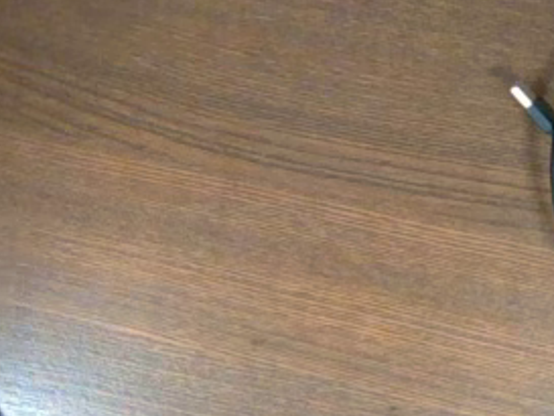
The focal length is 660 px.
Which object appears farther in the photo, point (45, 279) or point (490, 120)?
point (45, 279)

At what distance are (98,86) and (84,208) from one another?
7.1 cm

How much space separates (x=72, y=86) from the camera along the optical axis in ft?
1.292

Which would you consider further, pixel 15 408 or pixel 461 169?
pixel 15 408

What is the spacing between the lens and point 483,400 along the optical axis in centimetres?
34.9

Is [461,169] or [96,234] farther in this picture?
[96,234]

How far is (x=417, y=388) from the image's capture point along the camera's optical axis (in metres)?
0.355

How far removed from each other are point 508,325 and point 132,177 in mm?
224

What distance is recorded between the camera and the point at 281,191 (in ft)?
1.215

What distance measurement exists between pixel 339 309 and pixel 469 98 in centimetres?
13.6

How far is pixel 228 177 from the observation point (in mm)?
376

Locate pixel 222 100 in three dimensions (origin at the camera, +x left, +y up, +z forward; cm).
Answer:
(3.1, 6.2, 37.8)

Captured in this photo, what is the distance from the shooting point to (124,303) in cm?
38.4

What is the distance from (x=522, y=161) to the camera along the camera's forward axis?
0.348m

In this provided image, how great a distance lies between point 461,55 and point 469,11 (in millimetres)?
26

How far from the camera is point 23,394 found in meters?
0.394

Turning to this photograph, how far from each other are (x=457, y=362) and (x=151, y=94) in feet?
0.747

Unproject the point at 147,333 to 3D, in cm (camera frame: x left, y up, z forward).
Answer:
(7.2, -7.0, 38.2)

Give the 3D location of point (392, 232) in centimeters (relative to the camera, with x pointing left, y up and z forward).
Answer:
(-6.4, -1.3, 35.9)

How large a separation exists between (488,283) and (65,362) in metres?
0.241

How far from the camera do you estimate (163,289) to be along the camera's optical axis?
38.1 cm
